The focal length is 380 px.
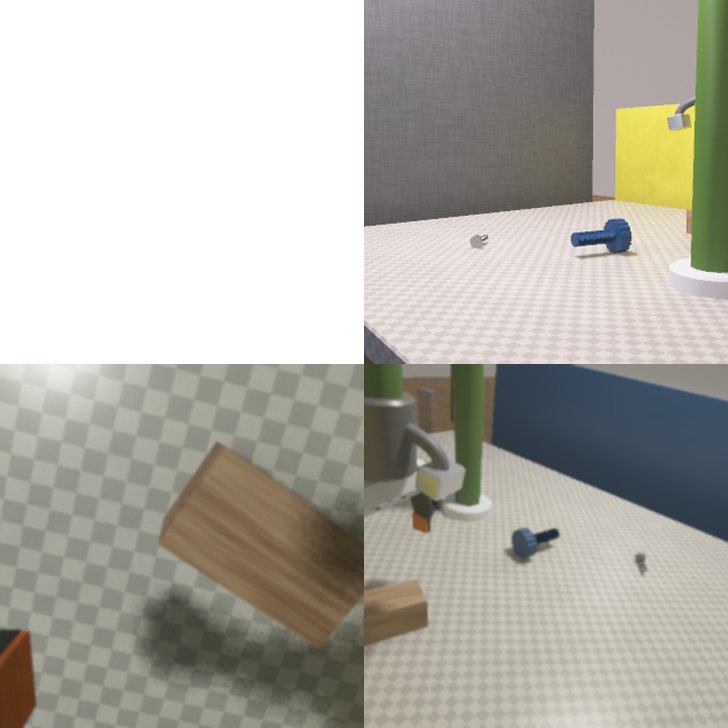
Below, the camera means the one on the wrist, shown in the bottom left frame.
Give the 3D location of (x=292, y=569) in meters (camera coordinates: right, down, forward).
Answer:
(0.041, 0.008, 0.143)

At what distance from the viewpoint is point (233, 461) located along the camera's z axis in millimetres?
131

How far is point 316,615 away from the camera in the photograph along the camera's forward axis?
149 mm

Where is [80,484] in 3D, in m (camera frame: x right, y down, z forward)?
(-0.046, -0.029, 0.175)

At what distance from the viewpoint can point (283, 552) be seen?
5.56 inches

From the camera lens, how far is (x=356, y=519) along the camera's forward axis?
0.179m

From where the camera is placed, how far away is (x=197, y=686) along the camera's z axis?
208 mm

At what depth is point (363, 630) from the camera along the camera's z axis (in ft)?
0.646

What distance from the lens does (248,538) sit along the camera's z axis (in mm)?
140

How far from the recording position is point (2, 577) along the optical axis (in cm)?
19.0

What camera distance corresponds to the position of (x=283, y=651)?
20.1 centimetres
